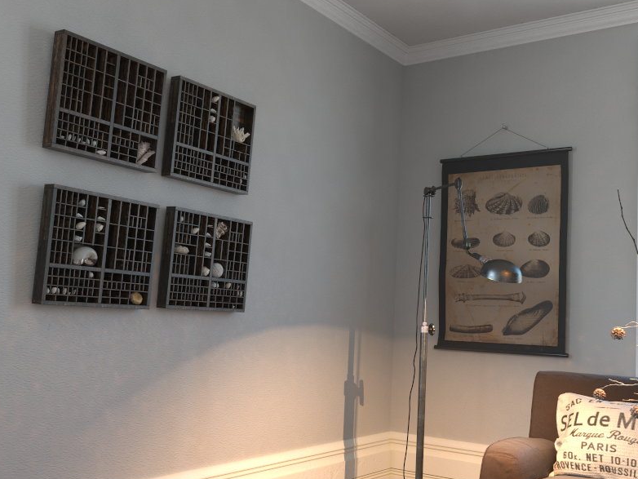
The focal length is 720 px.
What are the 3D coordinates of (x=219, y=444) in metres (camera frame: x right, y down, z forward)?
(-0.44, 0.91, 3.21)

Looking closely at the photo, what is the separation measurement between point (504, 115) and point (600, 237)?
914mm

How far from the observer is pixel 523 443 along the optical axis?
2928 mm

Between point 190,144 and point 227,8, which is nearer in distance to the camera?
point 190,144

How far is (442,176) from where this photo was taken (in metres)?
4.33

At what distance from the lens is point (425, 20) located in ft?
13.6

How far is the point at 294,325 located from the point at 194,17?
5.04 ft

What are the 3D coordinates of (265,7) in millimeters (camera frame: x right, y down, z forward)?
(-258, -1124, 3558)

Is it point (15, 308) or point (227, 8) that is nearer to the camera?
point (15, 308)

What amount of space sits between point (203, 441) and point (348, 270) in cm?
135

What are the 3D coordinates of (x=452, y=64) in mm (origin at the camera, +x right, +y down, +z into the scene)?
(817, -1072, 4433)

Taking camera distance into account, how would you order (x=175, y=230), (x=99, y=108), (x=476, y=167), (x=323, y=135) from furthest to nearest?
(x=476, y=167) > (x=323, y=135) > (x=175, y=230) > (x=99, y=108)

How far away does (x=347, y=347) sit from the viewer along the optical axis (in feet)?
13.3

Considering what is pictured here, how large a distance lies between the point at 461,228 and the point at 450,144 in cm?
53

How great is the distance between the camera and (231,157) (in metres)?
3.25

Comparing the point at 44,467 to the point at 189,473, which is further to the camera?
the point at 189,473

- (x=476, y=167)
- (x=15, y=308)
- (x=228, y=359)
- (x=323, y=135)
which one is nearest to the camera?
(x=15, y=308)

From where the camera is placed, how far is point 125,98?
2775mm

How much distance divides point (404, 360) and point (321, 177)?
1.29 m

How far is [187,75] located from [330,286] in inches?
54.8

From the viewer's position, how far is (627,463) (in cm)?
277

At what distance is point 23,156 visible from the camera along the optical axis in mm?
2508

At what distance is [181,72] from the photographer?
3.10 meters
